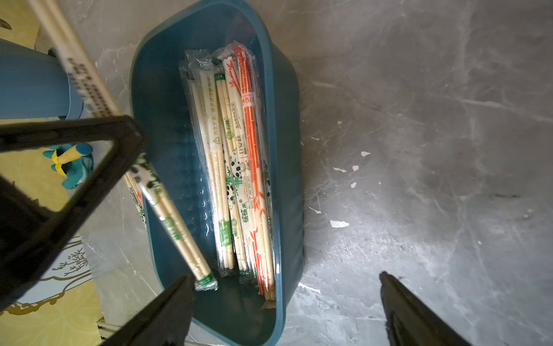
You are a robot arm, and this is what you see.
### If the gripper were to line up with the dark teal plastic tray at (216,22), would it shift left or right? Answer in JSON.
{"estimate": "left"}

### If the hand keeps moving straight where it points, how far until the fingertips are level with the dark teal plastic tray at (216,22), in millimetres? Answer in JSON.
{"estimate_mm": 112}

